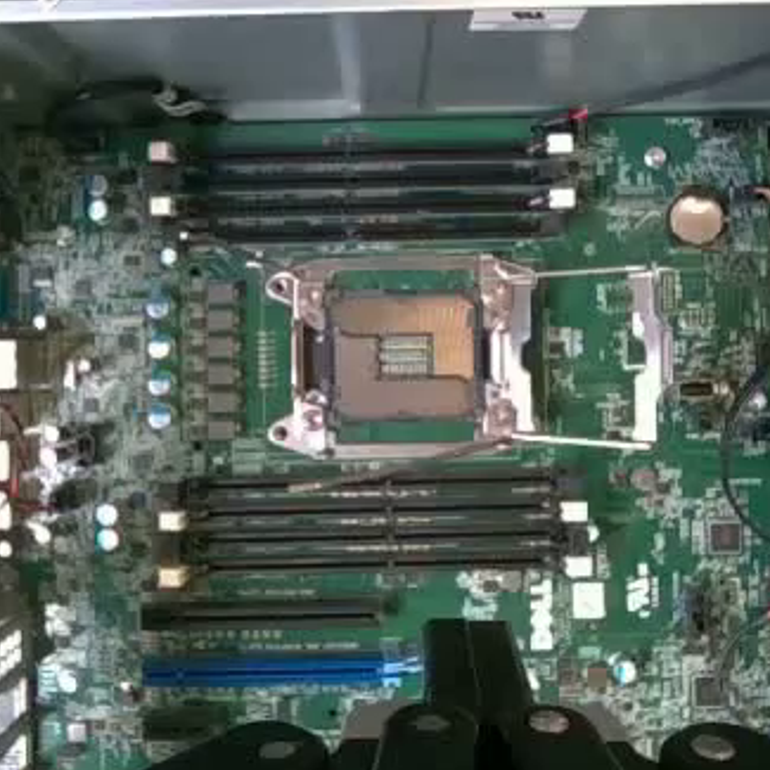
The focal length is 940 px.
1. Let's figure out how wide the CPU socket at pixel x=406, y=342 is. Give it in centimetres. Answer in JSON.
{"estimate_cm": 8.6}
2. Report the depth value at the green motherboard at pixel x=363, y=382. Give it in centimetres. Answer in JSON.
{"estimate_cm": 35.8}
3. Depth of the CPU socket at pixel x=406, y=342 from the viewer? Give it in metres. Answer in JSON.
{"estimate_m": 0.358}
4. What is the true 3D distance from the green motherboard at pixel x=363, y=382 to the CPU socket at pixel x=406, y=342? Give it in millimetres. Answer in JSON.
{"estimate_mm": 22}
